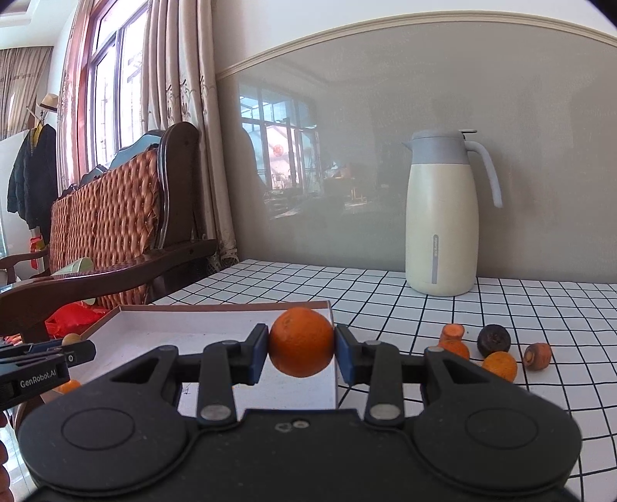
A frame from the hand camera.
Distance from camera: which is greater, the round orange at pixel x=302, y=342 or point x=344, y=107?
1. point x=344, y=107
2. the round orange at pixel x=302, y=342
Answer: 1
Distance from camera: which is greater, point x=137, y=458 or point x=109, y=336?
1. point x=109, y=336
2. point x=137, y=458
Answer: 1
Distance from camera: which is greater, point x=233, y=309 or point x=532, y=346?
1. point x=233, y=309
2. point x=532, y=346
Answer: 1
Distance from camera: which is greater, point x=131, y=370 or point x=384, y=217?
1. point x=384, y=217
2. point x=131, y=370
Answer: 1
What's the 3D distance point x=344, y=107 to the round orange at pixel x=302, y=342?
1. 58.3 cm
2. 30.7 cm
Answer: 1
distance from point x=137, y=458 to point x=131, y=370?
1. 11.4 cm
2. 2.4 cm
3. 6.7 cm
4. 4.0 cm
Answer: 4
